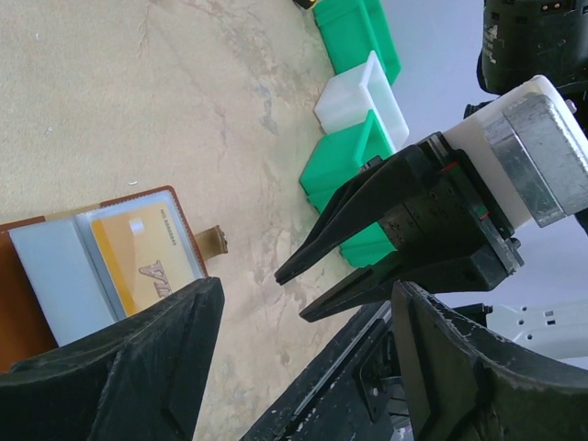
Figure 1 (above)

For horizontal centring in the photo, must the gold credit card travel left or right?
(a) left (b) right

(b) right

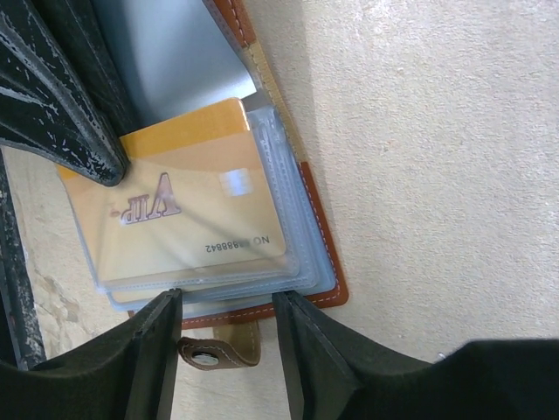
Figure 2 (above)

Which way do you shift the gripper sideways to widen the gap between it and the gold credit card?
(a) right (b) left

(a) right

